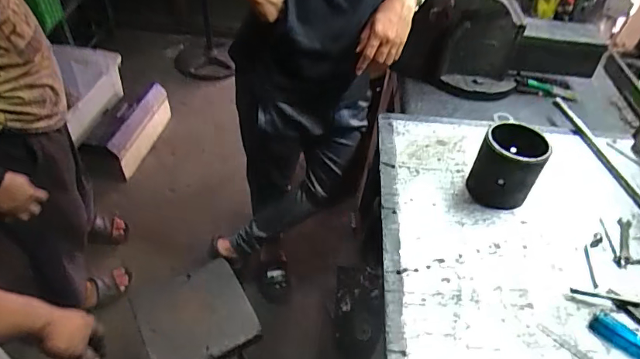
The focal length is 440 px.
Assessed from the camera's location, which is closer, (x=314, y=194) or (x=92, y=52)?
(x=314, y=194)

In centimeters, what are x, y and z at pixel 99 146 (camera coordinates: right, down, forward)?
(-92.6, -13.8, 183.4)

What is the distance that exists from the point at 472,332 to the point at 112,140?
1.660m

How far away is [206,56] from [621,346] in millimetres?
2379

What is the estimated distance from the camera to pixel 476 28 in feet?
3.573

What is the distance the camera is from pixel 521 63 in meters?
1.164

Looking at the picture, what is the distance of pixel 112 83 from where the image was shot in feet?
6.841

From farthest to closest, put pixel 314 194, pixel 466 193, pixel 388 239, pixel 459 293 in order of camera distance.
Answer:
pixel 314 194
pixel 466 193
pixel 388 239
pixel 459 293

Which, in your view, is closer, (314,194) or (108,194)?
(314,194)

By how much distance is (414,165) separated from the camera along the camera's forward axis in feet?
2.953

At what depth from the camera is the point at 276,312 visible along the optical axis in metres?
1.614

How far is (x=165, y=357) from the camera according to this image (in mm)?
968

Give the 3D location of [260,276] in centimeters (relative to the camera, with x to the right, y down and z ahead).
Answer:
(-22.5, 36.9, 165.5)

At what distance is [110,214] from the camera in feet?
5.668

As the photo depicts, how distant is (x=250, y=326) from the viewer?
3.480 feet

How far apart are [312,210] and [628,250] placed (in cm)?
87.3

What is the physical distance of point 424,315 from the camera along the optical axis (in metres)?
0.654

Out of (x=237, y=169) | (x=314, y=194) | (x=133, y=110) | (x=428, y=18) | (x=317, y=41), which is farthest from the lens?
(x=237, y=169)

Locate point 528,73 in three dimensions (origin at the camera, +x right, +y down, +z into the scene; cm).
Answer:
(57.0, -28.9, 119.1)

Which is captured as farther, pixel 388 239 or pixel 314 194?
pixel 314 194

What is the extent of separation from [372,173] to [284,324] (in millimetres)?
662

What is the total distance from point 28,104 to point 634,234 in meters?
1.245

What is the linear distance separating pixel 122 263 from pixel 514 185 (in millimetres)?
1412
